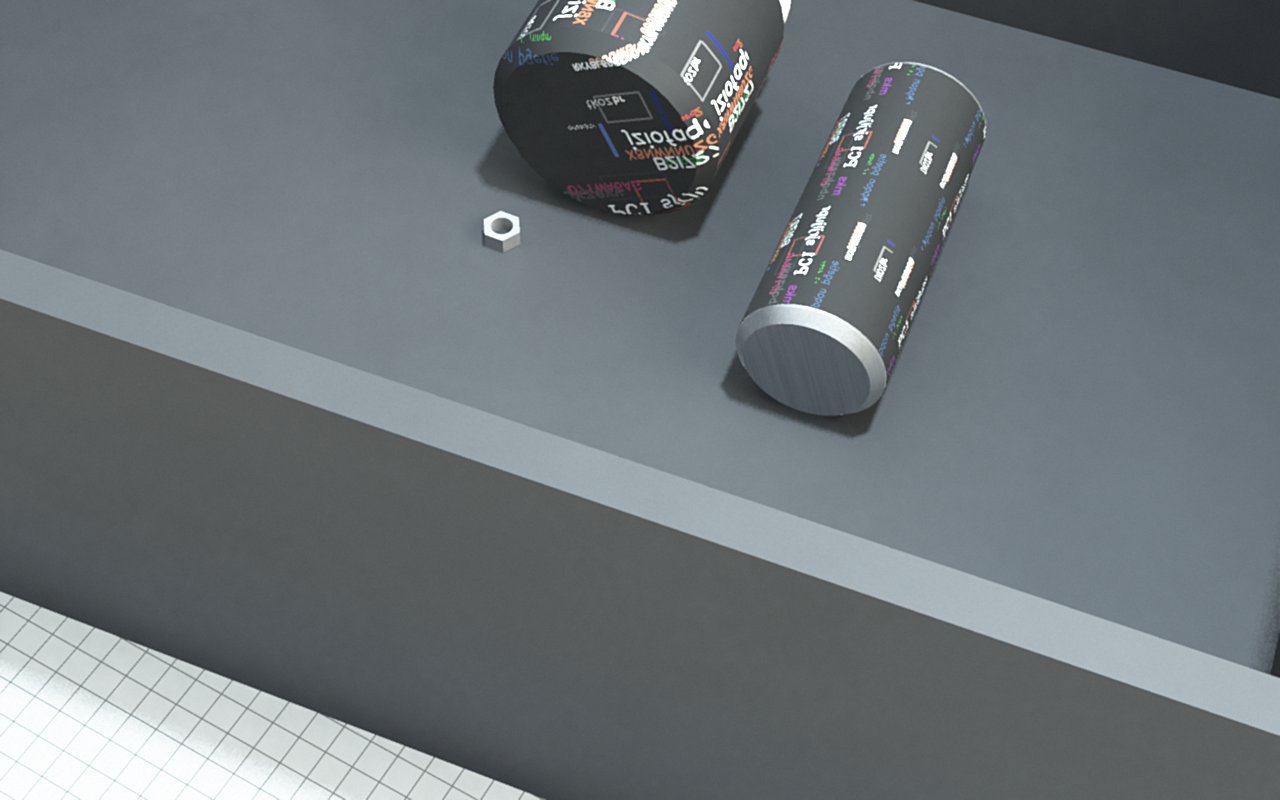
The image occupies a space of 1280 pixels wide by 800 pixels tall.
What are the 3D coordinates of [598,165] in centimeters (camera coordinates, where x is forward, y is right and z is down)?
(66.9, -1.5, -8.5)

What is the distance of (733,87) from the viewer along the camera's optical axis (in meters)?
0.651

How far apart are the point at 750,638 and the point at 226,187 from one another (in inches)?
13.79

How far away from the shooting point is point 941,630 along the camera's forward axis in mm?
400

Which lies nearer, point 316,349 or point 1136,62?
point 316,349

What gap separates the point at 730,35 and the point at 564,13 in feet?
0.196

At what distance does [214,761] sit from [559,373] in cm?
17.9

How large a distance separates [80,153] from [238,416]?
0.304m

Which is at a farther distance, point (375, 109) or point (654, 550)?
point (375, 109)

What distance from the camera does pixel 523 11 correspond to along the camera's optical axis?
76.2 centimetres

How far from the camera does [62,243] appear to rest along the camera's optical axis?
68.1 centimetres

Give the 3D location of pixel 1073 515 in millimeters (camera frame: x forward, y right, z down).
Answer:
(614, 145, 39)

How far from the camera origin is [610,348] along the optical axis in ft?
2.148

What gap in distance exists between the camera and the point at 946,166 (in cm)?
65.0

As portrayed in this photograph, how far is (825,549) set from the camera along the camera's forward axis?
0.407 m

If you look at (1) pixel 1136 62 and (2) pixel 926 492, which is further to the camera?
(1) pixel 1136 62

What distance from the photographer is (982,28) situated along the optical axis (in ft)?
2.492

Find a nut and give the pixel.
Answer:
(502, 224)
